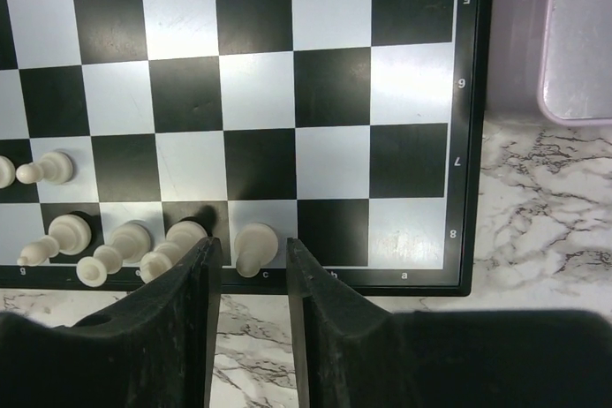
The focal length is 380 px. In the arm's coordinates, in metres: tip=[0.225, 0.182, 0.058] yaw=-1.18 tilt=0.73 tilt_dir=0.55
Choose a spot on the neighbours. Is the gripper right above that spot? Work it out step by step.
Neighbours: pixel (121, 247)
Spot straight below the gripper: (262, 231)
Offset right in the image ≈ -0.061 m
Offset up in the image ≈ -0.005 m
Image right, in the arm's axes = (cos(yaw), sin(yaw)) = (cos(-1.18), sin(-1.18)) = (0.381, -0.925)
Image up, in the arm's axes = (-sin(yaw), cos(yaw)) = (0.925, 0.381)
Move = offset right × image right + offset up × image up = -0.061 × (0.381, -0.925) + (-0.005) × (0.925, 0.381) = (-0.028, 0.055) m
Goal = tip + move = (0.225, 0.182) + (-0.028, 0.055) = (0.197, 0.237) m
Distance to move = √((-0.028)² + 0.055²) = 0.062 m
Lined up (within 0.02 m)? 0.062 ≥ 0.02, so no
